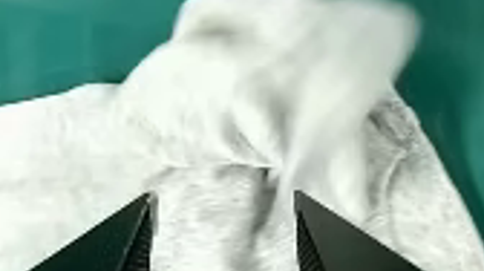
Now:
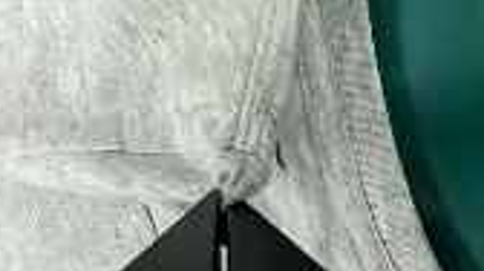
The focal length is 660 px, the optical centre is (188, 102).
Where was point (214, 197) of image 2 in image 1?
on the gripper
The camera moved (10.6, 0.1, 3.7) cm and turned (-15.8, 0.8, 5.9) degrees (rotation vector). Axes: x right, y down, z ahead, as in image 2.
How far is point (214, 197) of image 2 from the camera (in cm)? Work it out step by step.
In image 1: it moves with the camera, so can't triangulate
Depth by eye ~ 15.8 cm
